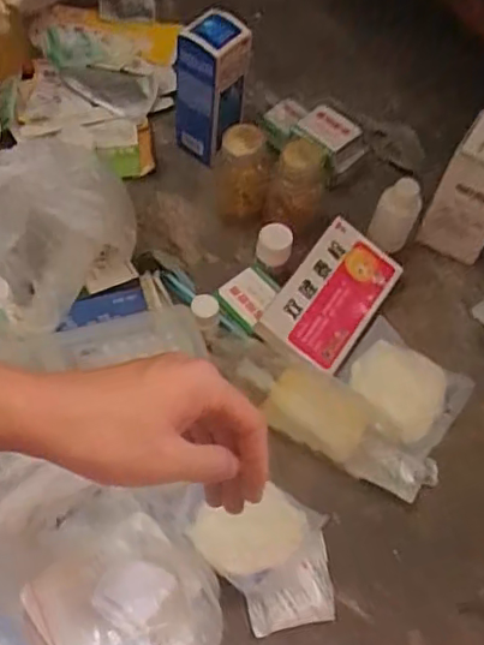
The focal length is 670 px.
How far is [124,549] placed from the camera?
1.489ft

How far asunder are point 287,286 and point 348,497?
19.1 cm

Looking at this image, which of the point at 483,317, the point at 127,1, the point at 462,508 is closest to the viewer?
the point at 462,508

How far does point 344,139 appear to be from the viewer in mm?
714

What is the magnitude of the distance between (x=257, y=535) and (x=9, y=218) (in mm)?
321

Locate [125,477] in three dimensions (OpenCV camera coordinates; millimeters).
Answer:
(-56, 75, 316)

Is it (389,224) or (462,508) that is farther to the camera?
(389,224)

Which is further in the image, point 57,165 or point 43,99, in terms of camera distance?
point 43,99

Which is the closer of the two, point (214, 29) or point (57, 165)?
point (57, 165)

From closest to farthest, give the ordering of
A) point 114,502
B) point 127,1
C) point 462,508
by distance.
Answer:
point 114,502 < point 462,508 < point 127,1

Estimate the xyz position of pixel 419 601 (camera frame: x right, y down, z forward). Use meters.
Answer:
(0.134, 0.212, 0.512)

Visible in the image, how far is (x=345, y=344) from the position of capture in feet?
1.999

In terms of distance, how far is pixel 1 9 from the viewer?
70.6cm

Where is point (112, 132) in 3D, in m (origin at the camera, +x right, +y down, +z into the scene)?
(-0.140, -0.201, 0.732)

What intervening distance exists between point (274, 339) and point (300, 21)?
0.517m

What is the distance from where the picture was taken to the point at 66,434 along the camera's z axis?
0.970 feet

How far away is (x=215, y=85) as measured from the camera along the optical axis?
65.3cm

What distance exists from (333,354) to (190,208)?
0.219 metres

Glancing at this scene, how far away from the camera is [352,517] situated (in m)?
0.539

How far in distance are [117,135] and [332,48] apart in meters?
0.334

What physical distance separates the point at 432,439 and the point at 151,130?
0.426m

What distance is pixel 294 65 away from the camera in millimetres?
924

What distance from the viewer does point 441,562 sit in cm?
53.2
